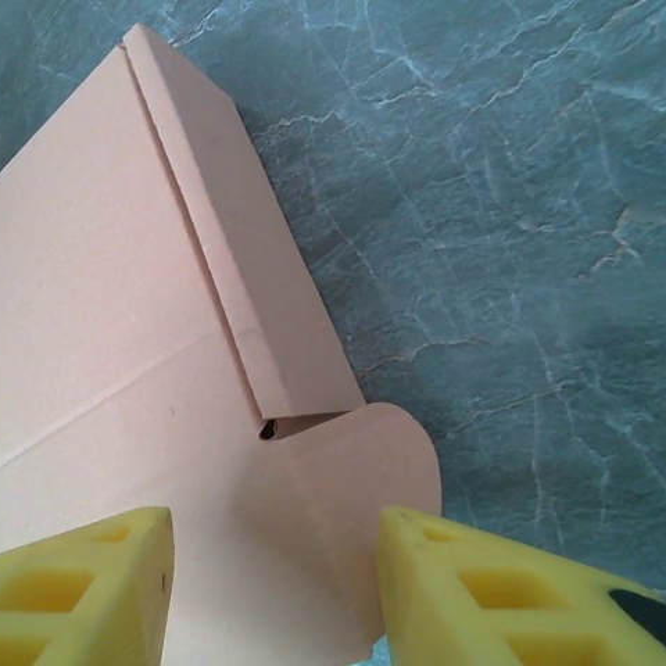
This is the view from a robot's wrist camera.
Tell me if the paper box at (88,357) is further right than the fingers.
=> no
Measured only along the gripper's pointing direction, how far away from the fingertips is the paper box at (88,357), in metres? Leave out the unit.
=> 0.044
